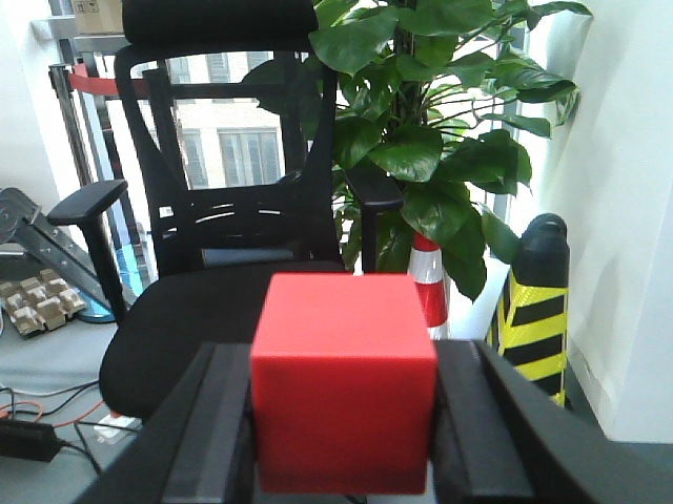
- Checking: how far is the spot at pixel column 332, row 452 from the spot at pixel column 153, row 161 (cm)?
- approximately 121.5 centimetres
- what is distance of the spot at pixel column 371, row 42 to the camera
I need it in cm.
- approximately 109.8 centimetres
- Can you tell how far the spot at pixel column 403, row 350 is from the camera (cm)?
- approximately 8.7 centimetres
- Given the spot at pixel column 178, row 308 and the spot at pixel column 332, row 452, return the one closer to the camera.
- the spot at pixel column 332, row 452
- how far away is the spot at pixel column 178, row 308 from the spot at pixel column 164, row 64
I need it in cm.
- approximately 55.0 centimetres
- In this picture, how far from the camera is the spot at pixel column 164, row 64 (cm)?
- approximately 118.2 centimetres
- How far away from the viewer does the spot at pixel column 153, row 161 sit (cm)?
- approximately 121.3 centimetres
